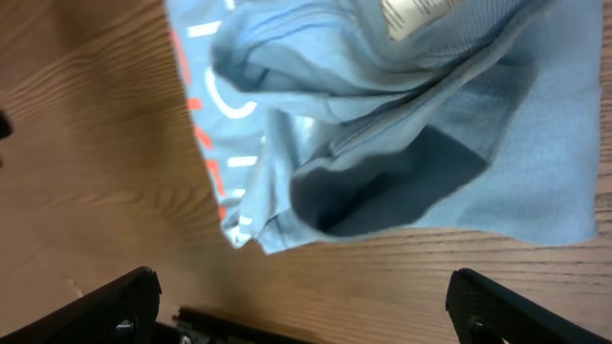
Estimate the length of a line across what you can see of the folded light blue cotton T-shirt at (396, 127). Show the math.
Actual span ≈ 22.0 cm
Opposite edges: (194, 127), (597, 127)
Apparent span = 597 − 194 = 403 px
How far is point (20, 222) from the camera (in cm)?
65.5
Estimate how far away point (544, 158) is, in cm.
14.0
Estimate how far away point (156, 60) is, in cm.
25.9
